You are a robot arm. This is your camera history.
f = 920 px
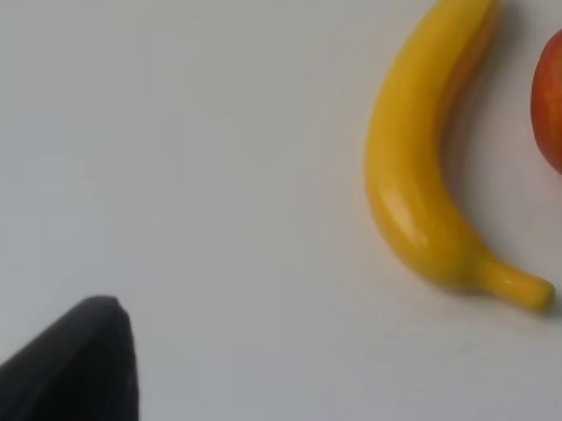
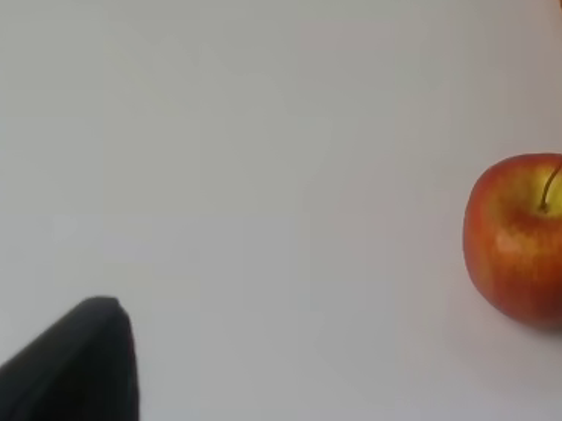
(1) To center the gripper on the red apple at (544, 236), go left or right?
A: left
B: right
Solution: B
